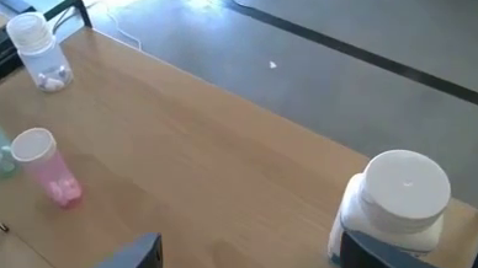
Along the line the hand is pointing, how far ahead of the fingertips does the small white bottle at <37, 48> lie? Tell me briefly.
Roughly 244 mm ahead of the tips.
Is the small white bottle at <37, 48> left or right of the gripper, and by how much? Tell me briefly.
Should be 160 mm left.
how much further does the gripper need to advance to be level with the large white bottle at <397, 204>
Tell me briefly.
Around 68 mm to go.
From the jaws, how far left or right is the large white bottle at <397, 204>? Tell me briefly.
Around 69 mm right.
